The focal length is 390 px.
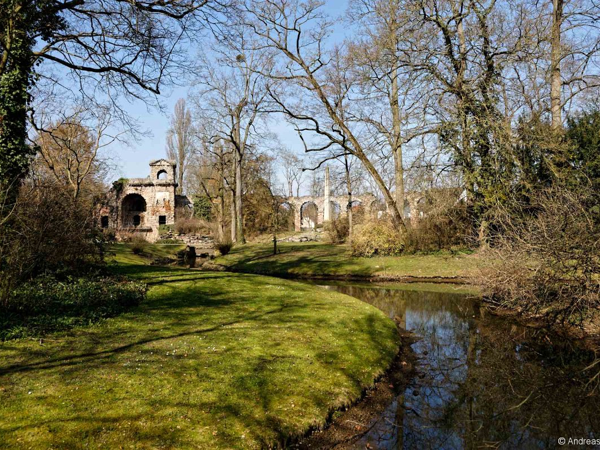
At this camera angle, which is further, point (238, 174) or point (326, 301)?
point (238, 174)

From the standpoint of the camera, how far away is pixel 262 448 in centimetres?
443

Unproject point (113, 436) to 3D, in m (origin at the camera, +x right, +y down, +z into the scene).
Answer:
(-1.97, 2.23, 4.07)

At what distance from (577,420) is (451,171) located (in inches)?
483

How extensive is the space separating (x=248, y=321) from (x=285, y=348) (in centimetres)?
167

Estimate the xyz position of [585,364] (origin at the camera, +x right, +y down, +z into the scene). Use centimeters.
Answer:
(539, 263, 745)

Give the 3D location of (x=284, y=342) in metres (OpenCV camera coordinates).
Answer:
(-0.29, 2.16, 7.16)

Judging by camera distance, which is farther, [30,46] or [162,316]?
[30,46]

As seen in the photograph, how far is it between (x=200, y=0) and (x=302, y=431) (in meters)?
11.2

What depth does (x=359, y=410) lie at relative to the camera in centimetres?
574

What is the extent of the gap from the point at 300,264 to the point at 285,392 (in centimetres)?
1610

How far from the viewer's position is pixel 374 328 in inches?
356

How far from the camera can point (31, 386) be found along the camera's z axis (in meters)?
4.68

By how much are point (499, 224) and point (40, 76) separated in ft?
51.6

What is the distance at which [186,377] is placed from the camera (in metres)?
5.36

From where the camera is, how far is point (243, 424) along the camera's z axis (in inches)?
183

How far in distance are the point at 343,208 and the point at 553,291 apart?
90.8ft

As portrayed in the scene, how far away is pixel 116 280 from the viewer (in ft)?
34.1

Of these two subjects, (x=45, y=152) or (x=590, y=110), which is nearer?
(x=590, y=110)

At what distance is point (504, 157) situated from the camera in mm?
13592

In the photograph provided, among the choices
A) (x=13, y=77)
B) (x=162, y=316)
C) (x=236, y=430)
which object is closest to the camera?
(x=236, y=430)

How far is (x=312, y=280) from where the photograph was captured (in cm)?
1842

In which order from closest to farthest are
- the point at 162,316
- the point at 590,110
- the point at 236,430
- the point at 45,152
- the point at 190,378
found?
the point at 236,430, the point at 190,378, the point at 162,316, the point at 590,110, the point at 45,152
